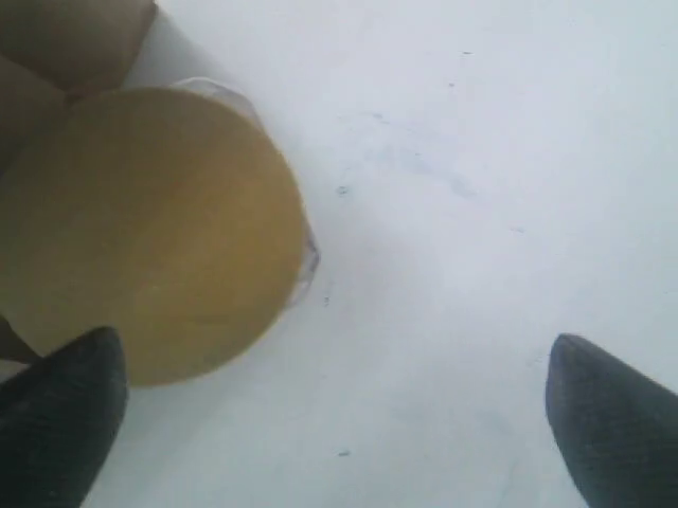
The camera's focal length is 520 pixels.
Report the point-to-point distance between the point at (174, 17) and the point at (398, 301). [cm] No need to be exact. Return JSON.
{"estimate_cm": 22}
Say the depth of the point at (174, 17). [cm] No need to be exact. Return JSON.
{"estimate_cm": 30}
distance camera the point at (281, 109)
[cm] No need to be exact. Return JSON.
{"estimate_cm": 32}
